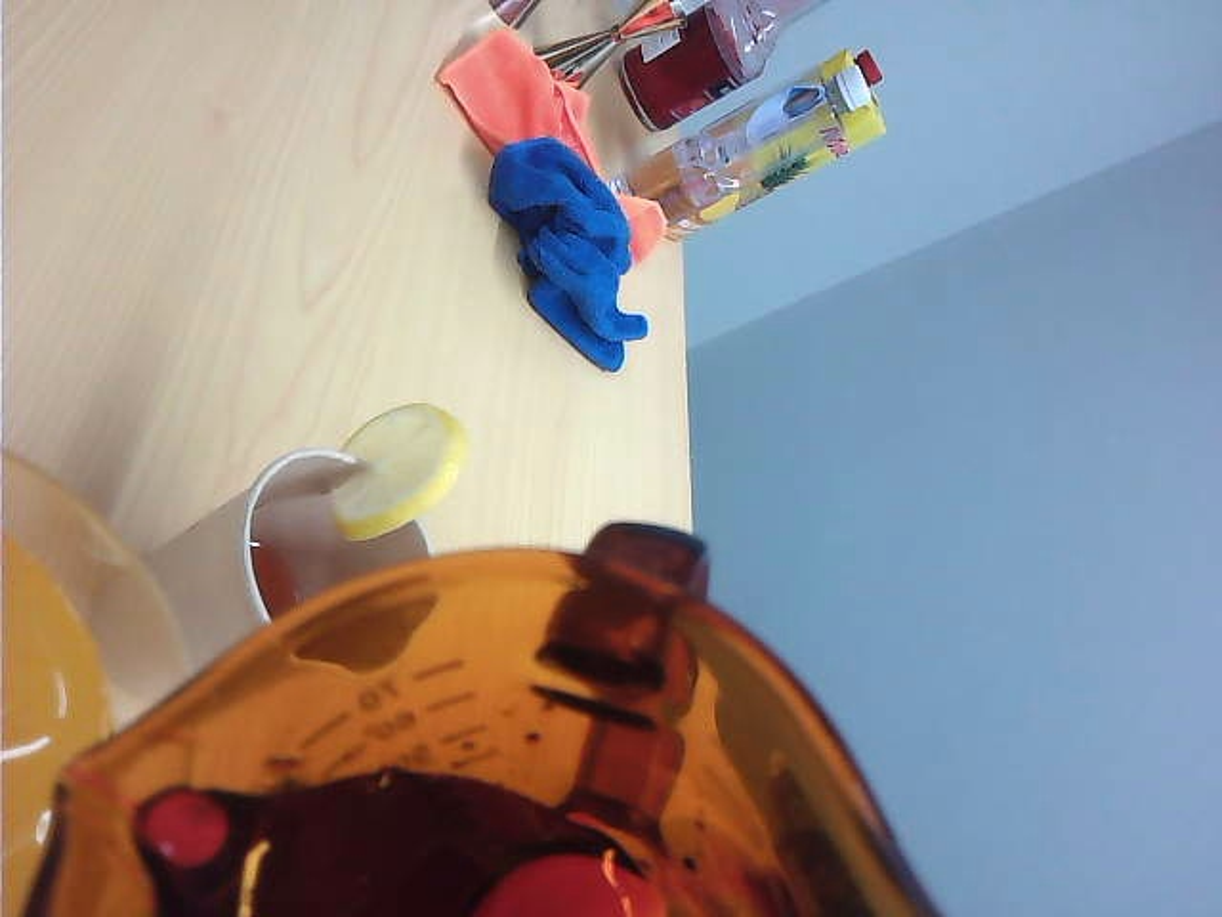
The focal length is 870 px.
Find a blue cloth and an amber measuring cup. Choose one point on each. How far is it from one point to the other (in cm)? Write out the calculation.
Blue cloth: at (548, 195), depth: about 58.6 cm
Amber measuring cup: at (461, 721), depth: about 8.2 cm
Offset across the image: about 20.3 cm
Depth offset = 58.6 - 8.2 = 50.4 cm
Total distance = sqrt(offset across the image^2 + depth offset^2) = sqrt(20.3^2 + 50.4^2) = 54.3 cm
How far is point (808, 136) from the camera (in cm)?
77.7
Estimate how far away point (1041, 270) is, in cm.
206.7
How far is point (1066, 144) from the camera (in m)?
2.057
